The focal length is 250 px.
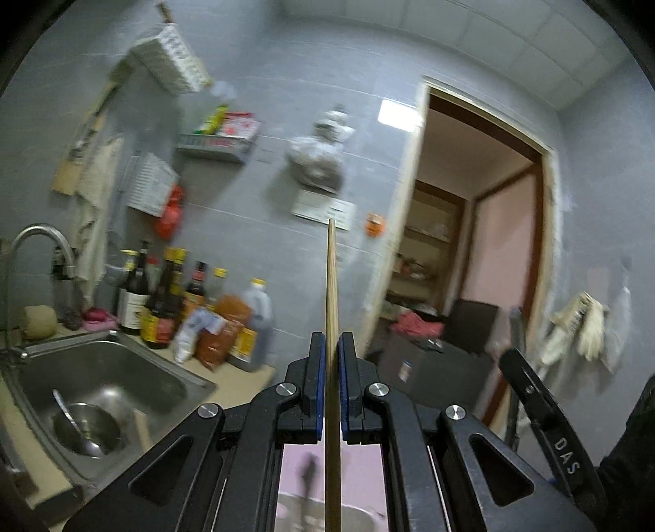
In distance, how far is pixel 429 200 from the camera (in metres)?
2.036

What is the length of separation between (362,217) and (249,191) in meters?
0.362

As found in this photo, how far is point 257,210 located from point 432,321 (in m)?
1.553

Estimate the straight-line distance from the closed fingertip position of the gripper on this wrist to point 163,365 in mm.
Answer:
546

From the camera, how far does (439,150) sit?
5.796ft

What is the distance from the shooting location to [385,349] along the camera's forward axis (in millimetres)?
1506

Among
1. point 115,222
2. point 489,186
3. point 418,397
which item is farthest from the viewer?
point 489,186

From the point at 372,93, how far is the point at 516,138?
2.390 ft

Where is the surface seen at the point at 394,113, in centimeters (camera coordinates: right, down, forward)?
(23.7, -58.7, 74.7)

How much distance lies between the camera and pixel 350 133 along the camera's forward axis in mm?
742

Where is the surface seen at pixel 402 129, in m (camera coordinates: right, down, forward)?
(0.257, -0.514, 0.747)

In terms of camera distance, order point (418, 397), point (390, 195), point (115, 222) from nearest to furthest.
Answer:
point (115, 222) → point (390, 195) → point (418, 397)

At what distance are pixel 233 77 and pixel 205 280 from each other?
832 mm

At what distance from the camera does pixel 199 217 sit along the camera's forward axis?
740 millimetres

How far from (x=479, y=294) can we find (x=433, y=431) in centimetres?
176.3

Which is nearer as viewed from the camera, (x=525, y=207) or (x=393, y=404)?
(x=393, y=404)

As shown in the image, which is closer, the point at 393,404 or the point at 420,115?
the point at 393,404

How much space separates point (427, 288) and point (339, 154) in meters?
1.646

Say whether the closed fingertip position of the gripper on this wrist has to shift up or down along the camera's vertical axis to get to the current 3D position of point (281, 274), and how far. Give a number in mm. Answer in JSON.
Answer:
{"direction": "up", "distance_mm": 40}

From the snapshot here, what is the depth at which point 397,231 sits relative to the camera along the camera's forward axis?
75.3 cm

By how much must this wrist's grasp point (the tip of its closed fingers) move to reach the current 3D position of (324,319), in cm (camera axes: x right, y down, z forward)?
(-1.4, 9.2, 59.9)

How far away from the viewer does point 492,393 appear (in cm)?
84.7

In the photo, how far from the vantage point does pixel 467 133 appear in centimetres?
141.2

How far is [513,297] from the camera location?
1112 mm

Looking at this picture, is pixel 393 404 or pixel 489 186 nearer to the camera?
pixel 393 404

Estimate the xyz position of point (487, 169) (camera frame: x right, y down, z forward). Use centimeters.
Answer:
(134.0, -90.0, 167.5)

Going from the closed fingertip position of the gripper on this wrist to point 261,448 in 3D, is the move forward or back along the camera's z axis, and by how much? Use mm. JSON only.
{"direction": "back", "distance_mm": 80}
